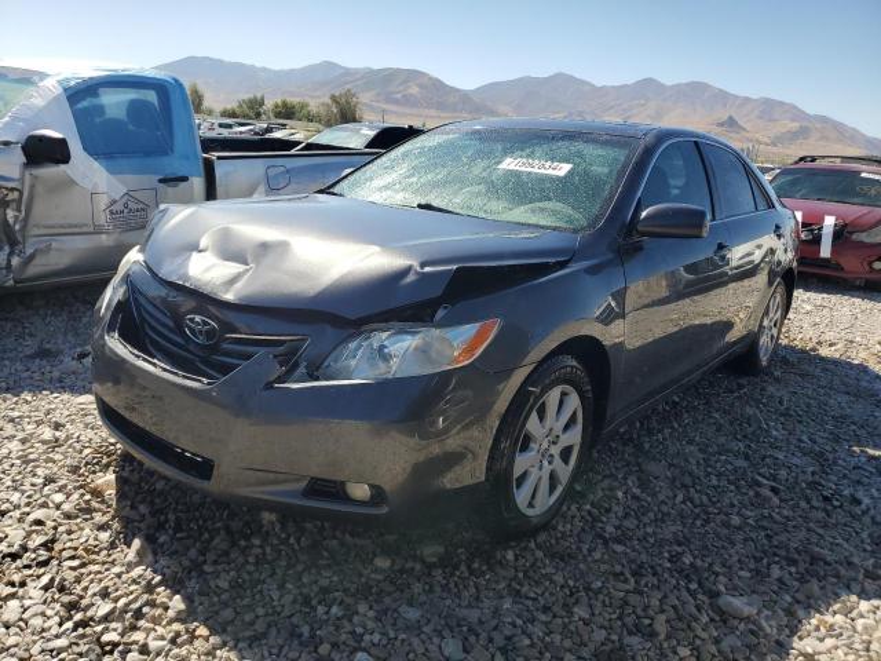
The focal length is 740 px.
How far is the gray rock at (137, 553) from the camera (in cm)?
254.5
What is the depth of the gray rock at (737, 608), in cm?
262.3
